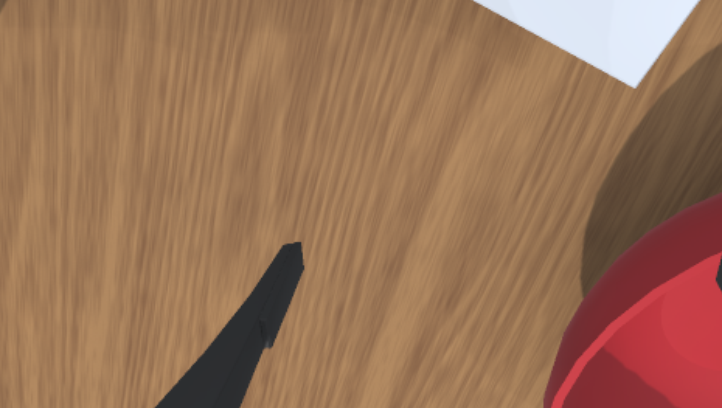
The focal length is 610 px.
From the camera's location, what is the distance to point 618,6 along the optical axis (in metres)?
0.145

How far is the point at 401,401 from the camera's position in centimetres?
29.0

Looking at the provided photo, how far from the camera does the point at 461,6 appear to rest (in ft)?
0.612

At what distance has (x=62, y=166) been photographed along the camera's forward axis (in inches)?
9.70

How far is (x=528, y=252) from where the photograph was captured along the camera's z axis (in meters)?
0.234

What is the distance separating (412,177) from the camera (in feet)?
0.735

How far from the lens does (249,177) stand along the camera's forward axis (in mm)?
236

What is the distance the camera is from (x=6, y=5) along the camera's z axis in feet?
0.702

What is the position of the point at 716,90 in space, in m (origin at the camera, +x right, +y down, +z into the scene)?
(0.119, -0.038, 0.186)

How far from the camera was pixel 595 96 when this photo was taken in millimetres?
195
